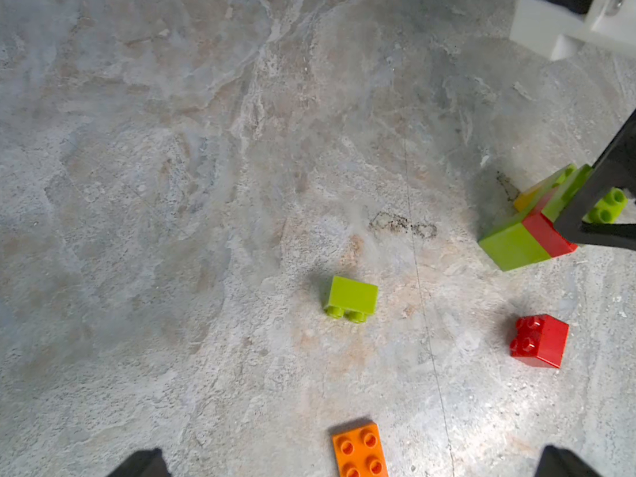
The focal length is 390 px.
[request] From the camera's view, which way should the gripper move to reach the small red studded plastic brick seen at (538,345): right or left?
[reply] right
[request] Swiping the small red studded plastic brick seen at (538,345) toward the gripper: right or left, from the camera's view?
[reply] left
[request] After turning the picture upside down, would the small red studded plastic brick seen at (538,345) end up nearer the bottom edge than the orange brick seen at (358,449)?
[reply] yes
